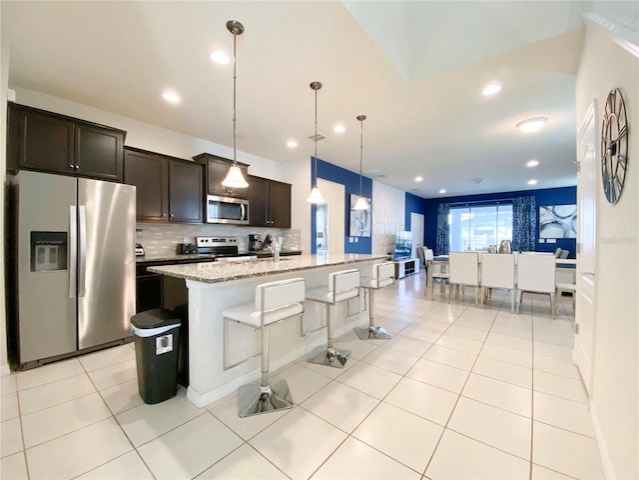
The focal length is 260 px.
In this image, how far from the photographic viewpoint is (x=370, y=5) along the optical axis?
1.95m

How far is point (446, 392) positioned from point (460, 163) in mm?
4883

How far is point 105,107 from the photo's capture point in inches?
122

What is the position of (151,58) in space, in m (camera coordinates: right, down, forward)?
(-1.45, -1.56, 2.24)

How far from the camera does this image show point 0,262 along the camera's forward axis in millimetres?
2137

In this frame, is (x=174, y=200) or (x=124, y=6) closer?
(x=124, y=6)

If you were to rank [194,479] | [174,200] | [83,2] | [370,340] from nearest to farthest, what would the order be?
[194,479] < [83,2] < [370,340] < [174,200]

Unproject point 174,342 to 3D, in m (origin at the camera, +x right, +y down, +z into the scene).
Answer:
(-1.07, 0.75, 1.92)

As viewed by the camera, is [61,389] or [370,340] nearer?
[61,389]

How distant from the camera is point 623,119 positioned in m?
1.24

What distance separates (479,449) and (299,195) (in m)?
4.50

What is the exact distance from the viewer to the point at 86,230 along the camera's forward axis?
8.34 ft

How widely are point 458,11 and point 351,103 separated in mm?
1199

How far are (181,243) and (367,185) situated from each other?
455cm

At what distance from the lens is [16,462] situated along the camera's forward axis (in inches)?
53.3

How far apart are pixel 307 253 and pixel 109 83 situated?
143 inches

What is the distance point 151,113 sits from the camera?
129 inches

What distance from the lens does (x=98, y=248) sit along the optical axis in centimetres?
262

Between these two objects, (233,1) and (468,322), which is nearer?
(233,1)

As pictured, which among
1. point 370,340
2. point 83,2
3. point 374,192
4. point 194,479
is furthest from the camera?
point 374,192

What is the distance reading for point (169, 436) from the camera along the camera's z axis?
154 centimetres

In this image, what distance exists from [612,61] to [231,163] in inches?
166

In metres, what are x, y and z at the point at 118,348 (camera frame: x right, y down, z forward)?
(-2.13, 1.15, 2.75)
